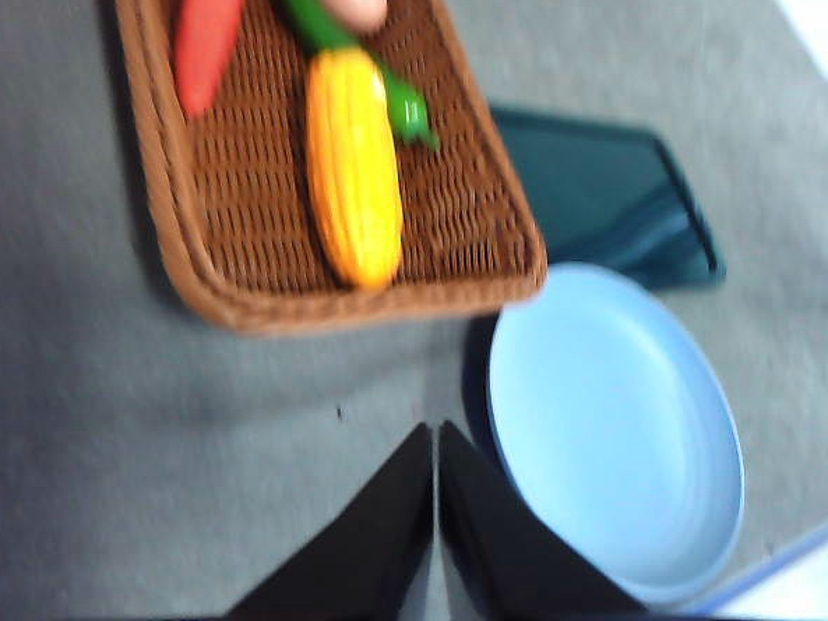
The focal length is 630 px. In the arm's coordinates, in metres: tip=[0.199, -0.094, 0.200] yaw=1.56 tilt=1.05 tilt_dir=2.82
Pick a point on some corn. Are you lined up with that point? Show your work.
Corn: pixel (353, 161)
Spot straight below the gripper: (224, 595)
Offset right in the image ~ 0.012 m
Offset up in the image ~ 0.188 m
Image right, in the arm's axes = (cos(yaw), sin(yaw)) = (cos(1.56), sin(1.56)) = (0.011, 1.000)
Image up, in the arm's axes = (-sin(yaw), cos(yaw)) = (-1.000, 0.011)
Move = offset right * image right + offset up * image up = 0.012 * (0.011, 1.000) + 0.188 * (-1.000, 0.011) = (-0.188, 0.014) m
New position = tip + move = (0.199, -0.094) + (-0.188, 0.014) = (0.011, -0.080) m
Distance to move = sqrt((-0.188)**2 + 0.014**2) = 0.189 m
Lined up (within 0.02 m)? 0.189 >= 0.02, so no
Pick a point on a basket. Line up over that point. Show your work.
Basket: pixel (499, 250)
Spot straight below the gripper: (224, 595)
Offset right in the image ~ 0.106 m
Offset up in the image ~ 0.176 m
Image right, in the arm's axes = (cos(yaw), sin(yaw)) = (cos(1.56), sin(1.56)) = (0.011, 1.000)
Image up, in the arm's axes = (-sin(yaw), cos(yaw)) = (-1.000, 0.011)
Move = offset right * image right + offset up * image up = 0.106 * (0.011, 1.000) + 0.176 * (-1.000, 0.011) = (-0.175, 0.108) m
New position = tip + move = (0.199, -0.094) + (-0.175, 0.108) = (0.024, 0.014) m
Distance to move = sqrt((-0.175)**2 + 0.108**2) = 0.206 m
Lined up to begin with (within 0.02 m)? 0.206 >= 0.02, so no
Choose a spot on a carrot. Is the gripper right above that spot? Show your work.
Carrot: pixel (205, 23)
Spot straight below the gripper: (224, 595)
Offset right in the image ~ -0.072 m
Offset up in the image ~ 0.255 m
Image right, in the arm's axes = (cos(yaw), sin(yaw)) = (cos(1.56), sin(1.56)) = (0.011, 1.000)
Image up, in the arm's axes = (-sin(yaw), cos(yaw)) = (-1.000, 0.011)
Move = offset right * image right + offset up * image up = -0.072 * (0.011, 1.000) + 0.255 * (-1.000, 0.011) = (-0.256, -0.069) m
New position = tip + move = (0.199, -0.094) + (-0.256, -0.069) = (-0.057, -0.163) m
Distance to move = sqrt((-0.256)**2 + (-0.069)**2) = 0.265 m
Lined up (within 0.02 m)? 0.265 >= 0.02, so no
